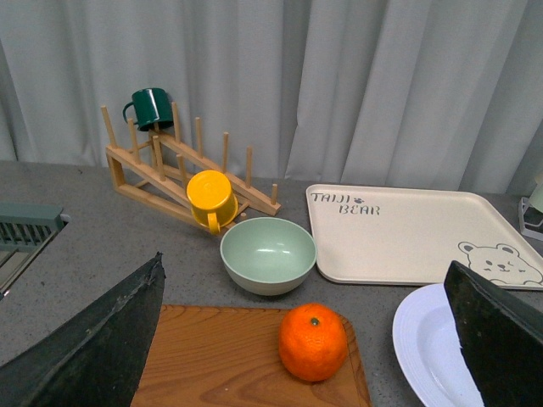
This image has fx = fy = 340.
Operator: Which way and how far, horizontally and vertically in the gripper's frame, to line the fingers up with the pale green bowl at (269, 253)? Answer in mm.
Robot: In the gripper's frame, pointing the fingers straight at the pale green bowl at (269, 253) calls for a shift of 12 mm to the left and 259 mm down.
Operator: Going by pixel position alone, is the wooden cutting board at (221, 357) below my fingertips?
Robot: Yes.
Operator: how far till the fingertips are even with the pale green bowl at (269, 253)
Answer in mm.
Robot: The approach-axis offset between the TCP and the pale green bowl is 346 mm.
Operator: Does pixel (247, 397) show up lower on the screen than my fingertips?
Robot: Yes.
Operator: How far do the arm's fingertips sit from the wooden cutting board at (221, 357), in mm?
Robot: Distance from the fingertips to the wooden cutting board: 327 mm.
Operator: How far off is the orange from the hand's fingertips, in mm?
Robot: The gap from the gripper tips to the orange is around 263 mm.
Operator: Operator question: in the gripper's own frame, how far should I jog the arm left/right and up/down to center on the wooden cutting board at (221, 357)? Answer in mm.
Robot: Aligning the claw with the wooden cutting board at (221, 357) in the gripper's frame takes 66 mm to the left and 272 mm down.
